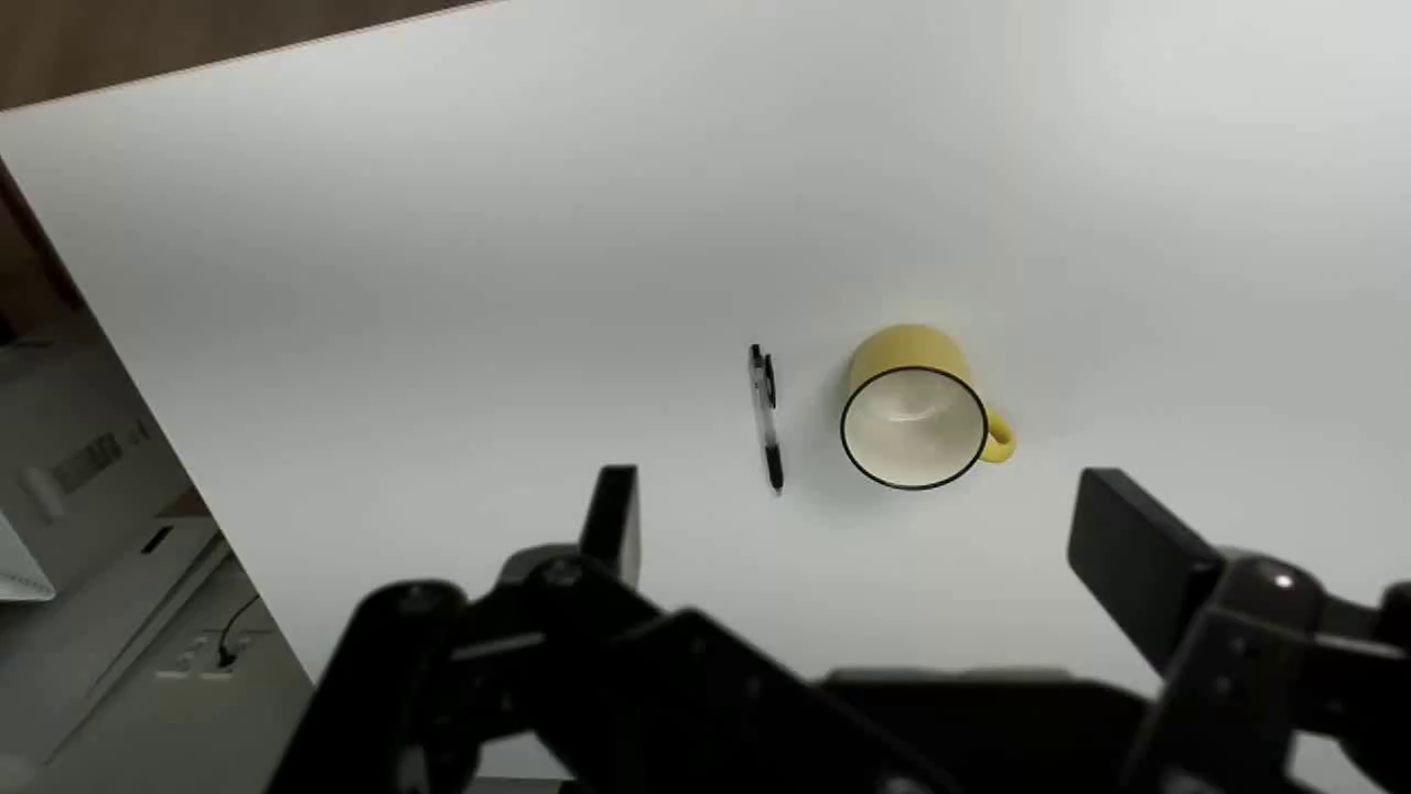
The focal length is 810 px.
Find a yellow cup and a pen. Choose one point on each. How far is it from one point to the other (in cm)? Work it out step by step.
Yellow cup: at (918, 426), depth ≈ 61.2 cm
Pen: at (762, 362), depth ≈ 63.2 cm
Gap in the image plane ≈ 12.7 cm
Depth gap = 63.2 - 61.2 = 2.0 cm
Straight-line distance = √(gap in the image plane² + depth gap²) = √(12.7² + 2.0²) = 12.9 cm
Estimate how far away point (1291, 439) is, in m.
0.601
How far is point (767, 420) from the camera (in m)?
0.660
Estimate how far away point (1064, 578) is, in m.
0.697
